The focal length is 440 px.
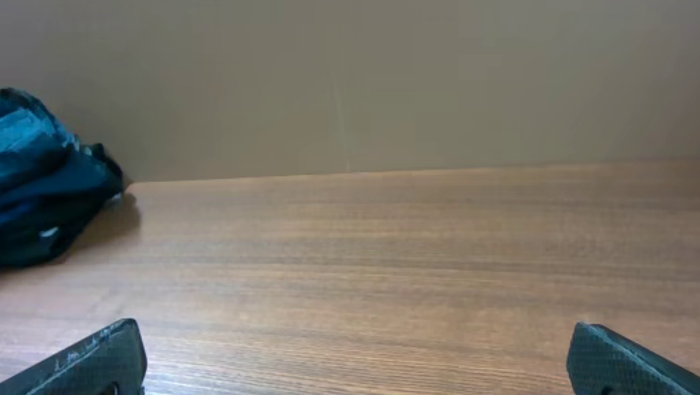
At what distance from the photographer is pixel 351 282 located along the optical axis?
435 mm

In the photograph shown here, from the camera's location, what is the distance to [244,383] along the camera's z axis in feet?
1.136

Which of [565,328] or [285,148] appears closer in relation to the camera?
[565,328]

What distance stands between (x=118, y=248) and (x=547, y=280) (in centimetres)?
51.5

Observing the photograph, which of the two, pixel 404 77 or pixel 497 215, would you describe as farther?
pixel 404 77

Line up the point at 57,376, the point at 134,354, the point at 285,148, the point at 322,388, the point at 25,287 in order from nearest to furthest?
the point at 57,376, the point at 134,354, the point at 322,388, the point at 25,287, the point at 285,148

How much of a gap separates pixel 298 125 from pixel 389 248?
0.268 m

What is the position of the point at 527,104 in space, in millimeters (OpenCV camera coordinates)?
(226, -118, 549)

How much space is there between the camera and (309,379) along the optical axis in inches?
13.33

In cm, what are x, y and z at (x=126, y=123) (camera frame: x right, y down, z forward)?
(-36.9, -12.2, 73.9)

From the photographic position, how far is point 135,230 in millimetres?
621

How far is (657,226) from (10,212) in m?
0.757

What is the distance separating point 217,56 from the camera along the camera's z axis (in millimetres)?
633

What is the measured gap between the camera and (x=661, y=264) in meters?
0.377

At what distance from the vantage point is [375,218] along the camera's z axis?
53.5 cm

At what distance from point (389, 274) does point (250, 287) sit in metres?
0.142

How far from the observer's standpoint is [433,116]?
0.591 metres

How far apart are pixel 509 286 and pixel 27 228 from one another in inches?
23.79

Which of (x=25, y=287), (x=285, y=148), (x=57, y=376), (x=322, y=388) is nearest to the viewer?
(x=57, y=376)

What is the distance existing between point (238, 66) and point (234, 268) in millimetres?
301

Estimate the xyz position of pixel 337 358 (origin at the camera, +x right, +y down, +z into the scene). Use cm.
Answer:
(-0.9, 12.6, 35.1)

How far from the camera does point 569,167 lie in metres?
0.560
